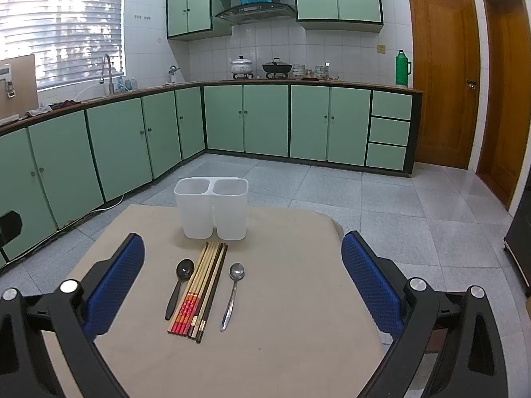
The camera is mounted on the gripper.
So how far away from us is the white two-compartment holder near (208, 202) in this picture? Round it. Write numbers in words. forty-nine centimetres
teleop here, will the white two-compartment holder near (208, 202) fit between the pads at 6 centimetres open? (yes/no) no
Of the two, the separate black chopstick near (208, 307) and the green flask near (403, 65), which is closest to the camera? the separate black chopstick
